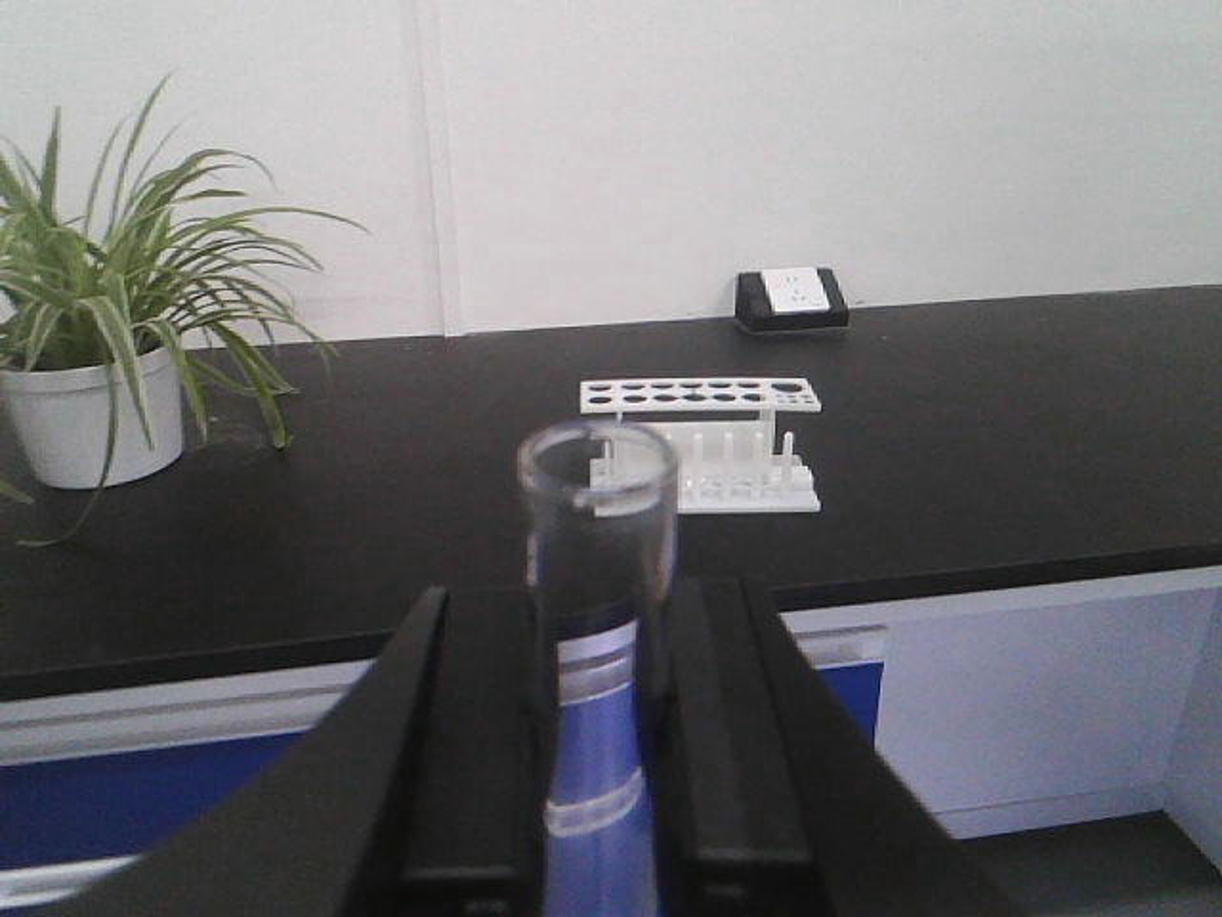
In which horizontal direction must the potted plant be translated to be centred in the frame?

right

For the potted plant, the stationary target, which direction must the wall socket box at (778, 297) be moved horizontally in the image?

left

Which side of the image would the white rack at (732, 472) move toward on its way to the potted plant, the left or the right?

left

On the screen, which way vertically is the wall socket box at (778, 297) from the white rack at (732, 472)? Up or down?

up

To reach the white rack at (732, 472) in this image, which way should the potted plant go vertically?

down

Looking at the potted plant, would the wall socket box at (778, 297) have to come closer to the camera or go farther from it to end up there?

closer

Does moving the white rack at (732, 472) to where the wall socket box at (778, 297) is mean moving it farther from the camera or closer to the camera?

farther

